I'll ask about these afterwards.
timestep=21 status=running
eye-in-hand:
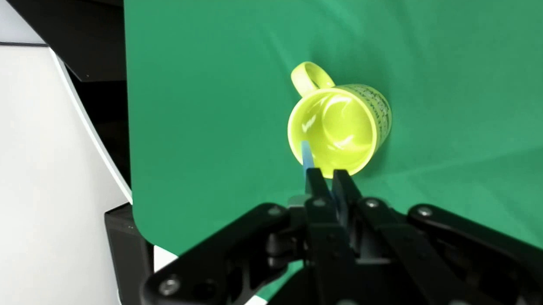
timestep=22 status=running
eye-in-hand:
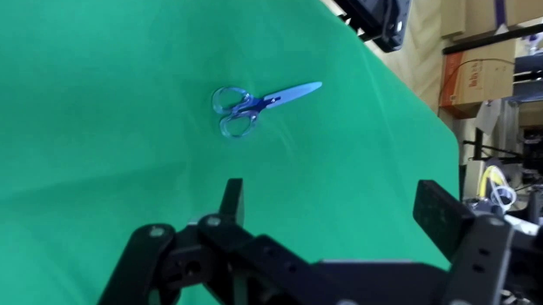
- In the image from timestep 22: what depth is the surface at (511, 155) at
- 309.8 centimeters from the camera.
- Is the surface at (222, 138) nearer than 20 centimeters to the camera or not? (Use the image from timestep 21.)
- no
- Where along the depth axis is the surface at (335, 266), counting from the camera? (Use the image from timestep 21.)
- Approximately 8.4 centimeters.
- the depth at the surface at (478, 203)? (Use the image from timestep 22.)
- It's roughly 142.6 centimeters from the lens.
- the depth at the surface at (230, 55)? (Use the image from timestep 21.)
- 43.6 centimeters from the camera.
